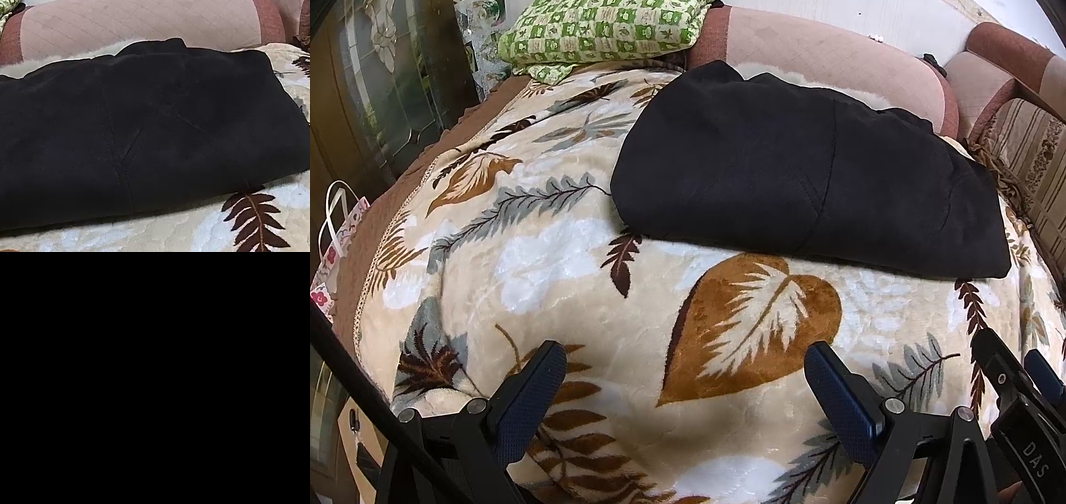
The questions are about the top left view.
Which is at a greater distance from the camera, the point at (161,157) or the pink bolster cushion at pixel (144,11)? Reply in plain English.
Given the point at (161,157) and the pink bolster cushion at pixel (144,11), the farther one from the lens is the pink bolster cushion at pixel (144,11).
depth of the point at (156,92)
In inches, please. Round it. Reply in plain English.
The range from the camera to the point at (156,92) is 10 in.
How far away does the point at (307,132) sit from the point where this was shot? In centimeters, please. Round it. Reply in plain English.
The distance from the camera to the point at (307,132) is 26 cm.
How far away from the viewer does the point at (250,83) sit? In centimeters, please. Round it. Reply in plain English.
The point at (250,83) lies at roughly 28 cm from the camera.
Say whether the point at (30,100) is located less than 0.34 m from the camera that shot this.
yes
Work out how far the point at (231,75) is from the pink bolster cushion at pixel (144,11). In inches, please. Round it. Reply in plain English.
The 3D distance between the point at (231,75) and the pink bolster cushion at pixel (144,11) comes to 19 in.
